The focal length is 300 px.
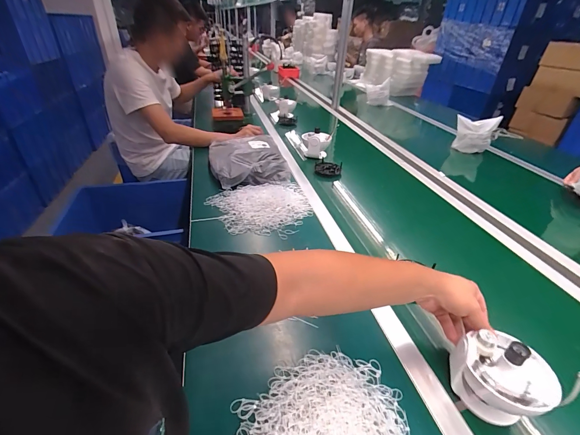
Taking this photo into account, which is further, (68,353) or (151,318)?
(151,318)

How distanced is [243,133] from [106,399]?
3.625ft

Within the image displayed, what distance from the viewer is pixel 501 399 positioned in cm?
37.6

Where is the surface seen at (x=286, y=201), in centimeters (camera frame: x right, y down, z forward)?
(-0.9, -4.6, 85.0)

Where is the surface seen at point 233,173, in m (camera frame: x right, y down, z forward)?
(-0.179, -0.141, 0.937)

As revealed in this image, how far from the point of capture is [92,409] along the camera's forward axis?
0.630 ft

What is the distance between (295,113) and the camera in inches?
65.22

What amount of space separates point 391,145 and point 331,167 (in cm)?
50.7

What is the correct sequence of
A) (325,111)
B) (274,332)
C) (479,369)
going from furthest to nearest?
(325,111)
(274,332)
(479,369)

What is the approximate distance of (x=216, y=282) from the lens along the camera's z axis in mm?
292

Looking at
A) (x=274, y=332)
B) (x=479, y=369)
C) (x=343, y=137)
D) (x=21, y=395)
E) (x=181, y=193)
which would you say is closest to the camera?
(x=21, y=395)

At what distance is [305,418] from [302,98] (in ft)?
6.317

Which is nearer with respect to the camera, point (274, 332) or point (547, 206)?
point (274, 332)

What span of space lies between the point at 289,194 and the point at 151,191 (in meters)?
0.731

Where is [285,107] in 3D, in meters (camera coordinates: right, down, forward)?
(-0.025, -0.594, 1.605)

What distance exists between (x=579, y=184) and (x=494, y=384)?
0.903 meters

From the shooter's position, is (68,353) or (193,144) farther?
(193,144)

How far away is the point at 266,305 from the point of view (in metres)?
0.331

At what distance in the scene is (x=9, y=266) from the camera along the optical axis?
18.4 cm

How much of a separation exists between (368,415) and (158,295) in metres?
0.338

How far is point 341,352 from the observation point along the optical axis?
0.494 meters

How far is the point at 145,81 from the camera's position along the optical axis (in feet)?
3.484

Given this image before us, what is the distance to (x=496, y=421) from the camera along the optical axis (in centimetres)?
41.7
